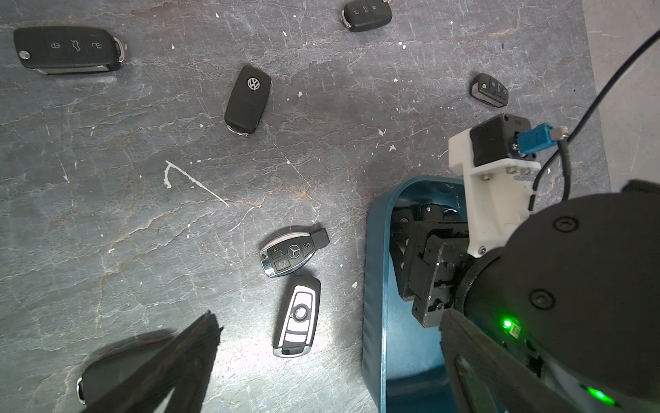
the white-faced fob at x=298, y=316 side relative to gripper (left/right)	left
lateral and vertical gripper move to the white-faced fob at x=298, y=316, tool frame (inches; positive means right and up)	[-1, -5]
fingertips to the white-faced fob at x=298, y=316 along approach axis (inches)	4
